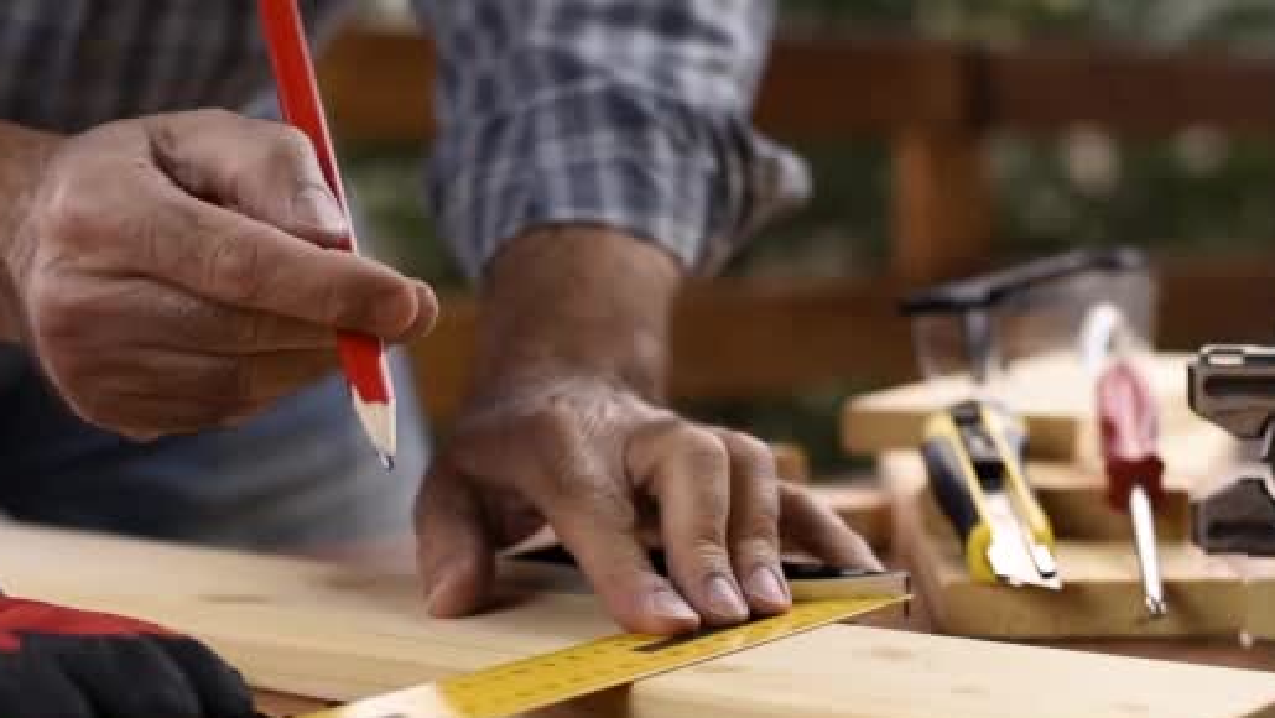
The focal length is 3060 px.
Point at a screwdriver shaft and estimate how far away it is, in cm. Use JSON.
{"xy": [1147, 550], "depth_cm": 144.4}
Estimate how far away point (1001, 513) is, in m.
1.483
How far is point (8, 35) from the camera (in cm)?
189.7
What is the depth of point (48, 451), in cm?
213.6
